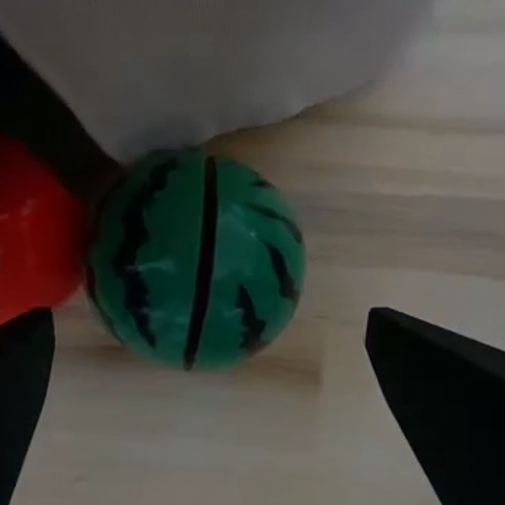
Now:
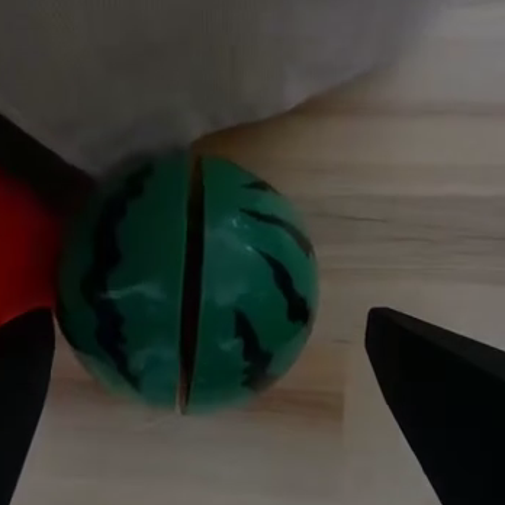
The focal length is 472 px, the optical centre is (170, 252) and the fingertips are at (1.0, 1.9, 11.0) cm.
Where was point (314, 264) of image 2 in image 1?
[303, 252]
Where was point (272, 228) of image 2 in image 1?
[272, 221]
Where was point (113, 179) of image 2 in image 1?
[140, 169]
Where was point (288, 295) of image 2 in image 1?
[280, 276]
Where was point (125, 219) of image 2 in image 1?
[151, 205]
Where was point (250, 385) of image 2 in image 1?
[246, 347]
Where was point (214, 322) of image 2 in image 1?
[221, 295]
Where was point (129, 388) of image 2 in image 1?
[146, 345]
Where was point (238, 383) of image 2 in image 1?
[236, 345]
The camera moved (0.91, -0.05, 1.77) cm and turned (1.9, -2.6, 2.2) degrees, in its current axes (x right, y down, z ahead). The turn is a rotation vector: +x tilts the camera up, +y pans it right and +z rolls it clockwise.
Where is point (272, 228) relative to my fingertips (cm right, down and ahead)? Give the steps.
Same point in image 1: (272, 221)
Lens distortion: small
Without the rotation = (272, 221) rotated by (-1.9, 2.6, -2.2) degrees = (293, 232)
Parallax in x = 293 − 272 = 21 px
Pixels from centre = 293 − 170 = 123 px
Depth = (focal length × move right − pixels from centre × move ahead) / parallax = (472 × 0.91 − 123 × 1.77) / 21 = (429.52 − 217.71) / 21 = 211.81 / 21 = 10.1 cm
Right of the camera = (x − centre x) × depth / focal length = (272 − 170) × 10.1 / 472 = 2.2 cm
Down from the camera = (y − centre y) × depth / focal length = (228 − 252) × 10.1 / 472 = -0.5 cm
From the fingertips = (right, down, depth) − fingertips = (2.2, -0.5, 10.1) − (1.0, 1.9, 11.0) = (1.2, -2.4, -0.9) cm
Would the fingertips close on that exact spot? no
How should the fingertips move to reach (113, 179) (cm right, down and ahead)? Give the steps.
Same point in image 1: (140, 169)
Lens distortion: small
Without the rotation = (140, 169) rotated by (-1.9, 2.6, -2.2) degrees = (159, 186)
Parallax in x = 159 − 113 = 46 px
Pixels from centre = 159 − 170 = -11 px
Depth = (focal length × move right − pixels from centre × move ahead) / parallax = (472 × 0.91 − (-11) × 1.77) / 46 = (429.52 − (-19.47)) / 46 = 448.99 / 46 = 9.8 cm
Right of the camera = (x − centre x) × depth / focal length = (113 − 170) × 9.8 / 472 = -1.2 cm
Down from the camera = (y − centre y) × depth / focal length = (179 − 252) × 9.8 / 472 = -1.5 cm
From the fingertips = (right, down, depth) − fingertips = (-1.2, -1.5, 9.8) − (1.0, 1.9, 11.0) = (-2.2, -3.4, -1.2) cm
Would the fingertips close on that exact spot? no
